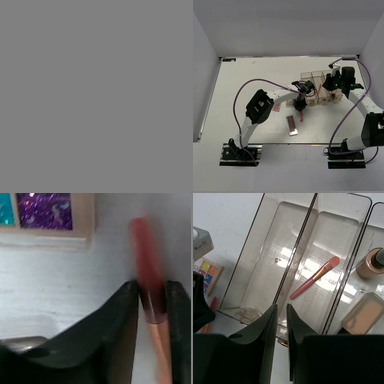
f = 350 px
<question>Say the depth of the slim pink brush near (145, 254).
[A] 63.3 cm
[B] 137.8 cm
[C] 29.1 cm
[D] 13.4 cm</question>
<answer>D</answer>
<question>Say the depth of the point at (107, 326).
[A] 5.2 cm
[B] 9.6 cm
[C] 17.7 cm</question>
<answer>B</answer>
<question>Say the depth of the point at (158, 299).
[A] 1.5 cm
[B] 6.9 cm
[C] 3.2 cm
[D] 14.9 cm</question>
<answer>D</answer>
<question>Say the depth of the point at (19, 212).
[A] 12.3 cm
[B] 7.9 cm</question>
<answer>A</answer>
<question>Say the depth of the point at (38, 290).
[A] 64.5 cm
[B] 15.5 cm
[C] 31.6 cm</question>
<answer>B</answer>
<question>Say the depth of the point at (134, 275).
[A] 6.8 cm
[B] 30.4 cm
[C] 14.4 cm
[D] 64.0 cm</question>
<answer>C</answer>
<question>How much distance separates the camera from the point at (65, 298)?
[A] 15.7 cm
[B] 8.9 cm</question>
<answer>A</answer>
